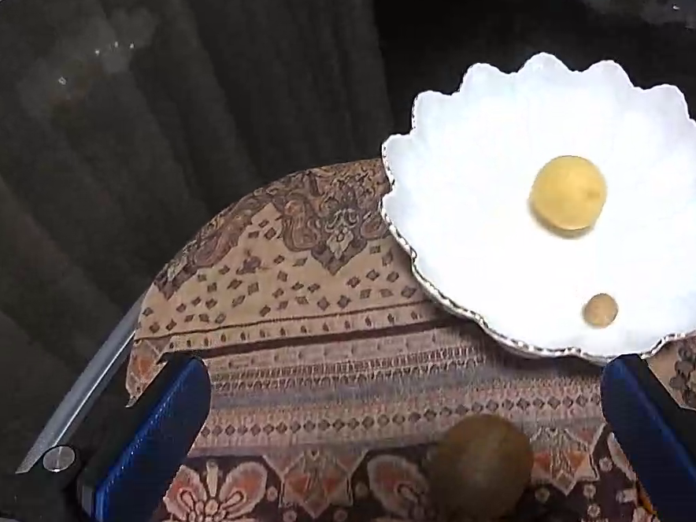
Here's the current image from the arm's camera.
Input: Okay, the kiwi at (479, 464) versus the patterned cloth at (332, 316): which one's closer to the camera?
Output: The kiwi.
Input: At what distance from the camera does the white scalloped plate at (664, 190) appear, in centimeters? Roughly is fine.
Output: 36 cm.
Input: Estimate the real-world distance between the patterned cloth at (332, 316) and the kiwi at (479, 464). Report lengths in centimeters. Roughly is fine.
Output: 16 cm.
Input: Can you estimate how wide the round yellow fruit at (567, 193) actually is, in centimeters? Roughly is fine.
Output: 6 cm.
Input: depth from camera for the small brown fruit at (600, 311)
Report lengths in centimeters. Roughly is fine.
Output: 29 cm.
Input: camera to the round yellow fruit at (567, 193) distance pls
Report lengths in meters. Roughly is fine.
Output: 0.34 m.
